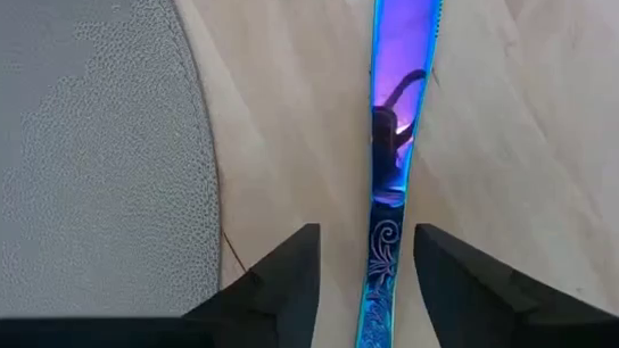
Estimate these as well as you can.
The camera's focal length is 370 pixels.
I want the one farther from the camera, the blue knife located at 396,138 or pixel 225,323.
blue knife located at 396,138
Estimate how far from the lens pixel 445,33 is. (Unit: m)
0.111
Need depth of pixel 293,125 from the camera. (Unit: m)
0.119
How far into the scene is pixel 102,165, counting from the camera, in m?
0.127
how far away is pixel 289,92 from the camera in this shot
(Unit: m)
0.118
